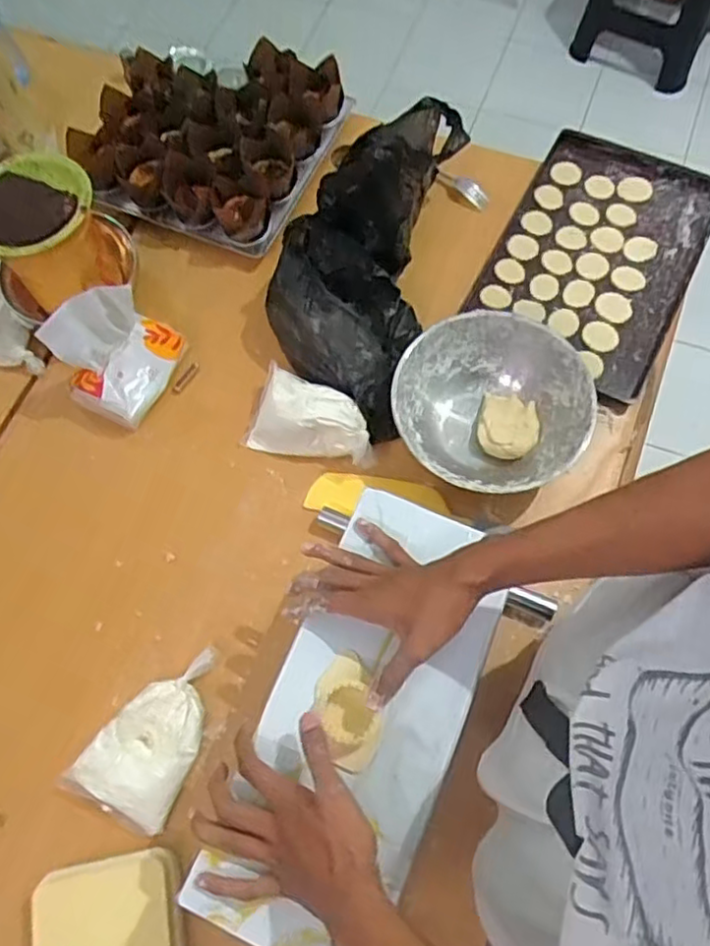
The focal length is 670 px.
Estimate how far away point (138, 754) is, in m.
0.672
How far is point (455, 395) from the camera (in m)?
0.726
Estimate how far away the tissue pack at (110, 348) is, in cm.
78.1
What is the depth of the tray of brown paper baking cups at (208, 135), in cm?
91.6
